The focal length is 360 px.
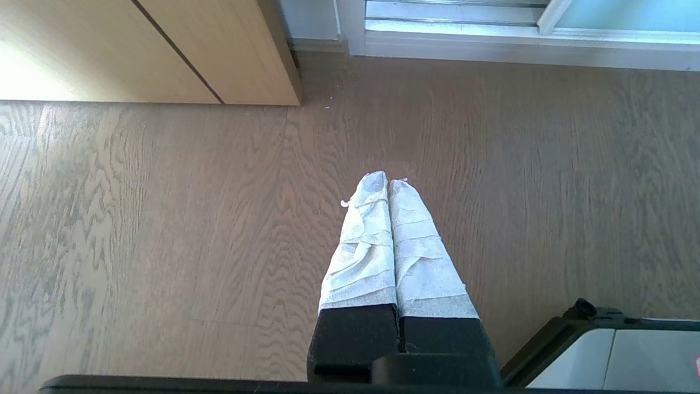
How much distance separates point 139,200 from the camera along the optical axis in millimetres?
681

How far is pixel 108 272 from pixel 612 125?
98.5cm

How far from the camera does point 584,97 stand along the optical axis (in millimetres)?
694

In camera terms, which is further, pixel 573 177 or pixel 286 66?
pixel 573 177

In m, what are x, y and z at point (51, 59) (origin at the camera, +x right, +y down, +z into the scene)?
(-0.483, -0.232, 0.579)

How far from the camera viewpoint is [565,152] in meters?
0.672

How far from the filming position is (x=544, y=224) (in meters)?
0.646

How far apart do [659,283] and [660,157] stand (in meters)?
0.233

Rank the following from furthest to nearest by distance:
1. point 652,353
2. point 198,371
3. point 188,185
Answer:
point 188,185 > point 198,371 > point 652,353

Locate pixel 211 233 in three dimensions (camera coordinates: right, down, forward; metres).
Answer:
(-0.256, 0.056, 0.662)

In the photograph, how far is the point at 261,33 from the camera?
0.489 m

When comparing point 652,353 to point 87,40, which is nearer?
point 652,353

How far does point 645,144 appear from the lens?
2.197 ft

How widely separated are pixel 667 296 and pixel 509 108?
1.394 feet

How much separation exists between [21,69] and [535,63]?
3.072ft

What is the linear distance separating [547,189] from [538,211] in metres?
0.046

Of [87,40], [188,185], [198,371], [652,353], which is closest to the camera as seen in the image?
[652,353]

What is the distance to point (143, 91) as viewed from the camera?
2.181 feet

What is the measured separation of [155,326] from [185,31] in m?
0.489

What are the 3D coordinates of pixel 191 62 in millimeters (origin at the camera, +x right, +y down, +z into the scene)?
(-251, -223, 566)

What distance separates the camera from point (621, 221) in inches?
25.27

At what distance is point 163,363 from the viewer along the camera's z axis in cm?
61.7

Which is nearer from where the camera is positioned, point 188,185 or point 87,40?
point 87,40
